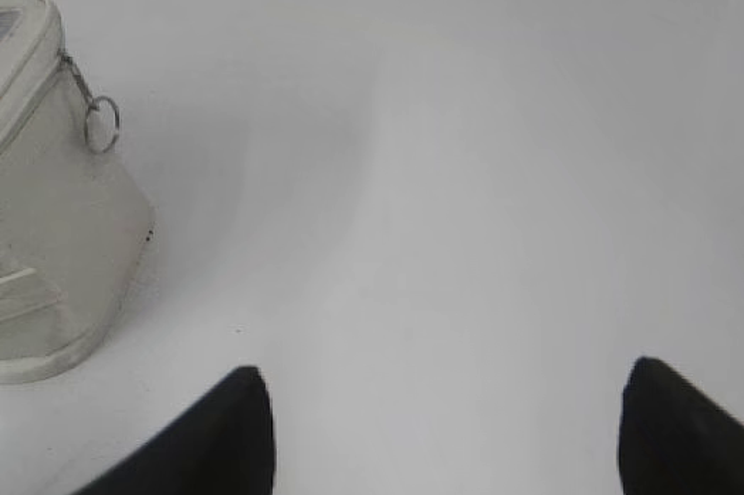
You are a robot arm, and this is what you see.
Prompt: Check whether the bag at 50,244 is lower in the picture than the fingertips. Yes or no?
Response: no

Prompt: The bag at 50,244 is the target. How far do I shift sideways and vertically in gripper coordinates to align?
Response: left by 0.181 m / down by 0.048 m

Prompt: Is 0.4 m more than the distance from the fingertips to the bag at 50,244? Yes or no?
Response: yes

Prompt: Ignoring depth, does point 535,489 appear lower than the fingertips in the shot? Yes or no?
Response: yes

